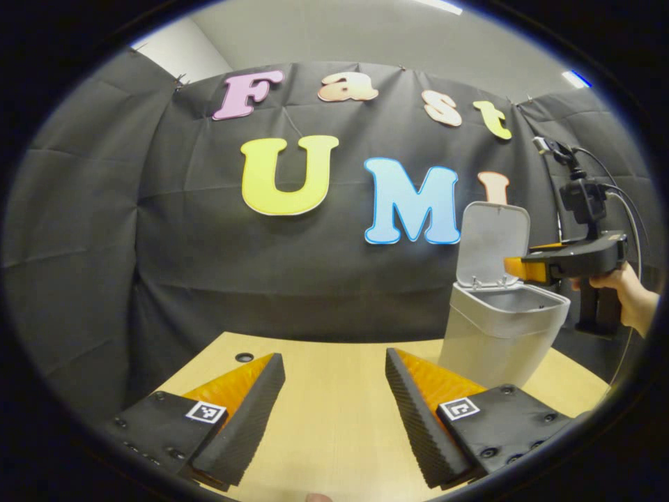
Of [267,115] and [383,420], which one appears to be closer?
[383,420]

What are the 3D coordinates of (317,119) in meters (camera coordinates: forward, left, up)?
(0.708, 0.058, 0.567)

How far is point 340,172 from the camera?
0.71 metres

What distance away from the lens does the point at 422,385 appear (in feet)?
0.30

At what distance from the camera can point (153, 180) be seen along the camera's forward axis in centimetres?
68.5

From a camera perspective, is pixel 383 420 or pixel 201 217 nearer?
pixel 383 420

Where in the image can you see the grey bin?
[501, 334]

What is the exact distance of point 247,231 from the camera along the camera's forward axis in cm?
71.8

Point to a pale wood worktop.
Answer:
(334, 418)

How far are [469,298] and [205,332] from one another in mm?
919

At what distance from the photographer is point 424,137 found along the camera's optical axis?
2.345 ft

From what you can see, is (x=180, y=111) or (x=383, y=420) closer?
(x=383, y=420)

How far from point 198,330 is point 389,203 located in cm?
92.8

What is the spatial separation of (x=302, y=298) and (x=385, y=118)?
832mm

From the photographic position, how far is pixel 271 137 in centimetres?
70.9

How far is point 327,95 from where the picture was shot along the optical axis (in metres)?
0.71

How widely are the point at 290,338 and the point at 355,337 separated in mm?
244

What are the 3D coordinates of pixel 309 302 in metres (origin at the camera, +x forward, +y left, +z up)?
(0.748, 0.085, -0.204)

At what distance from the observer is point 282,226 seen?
0.72 meters
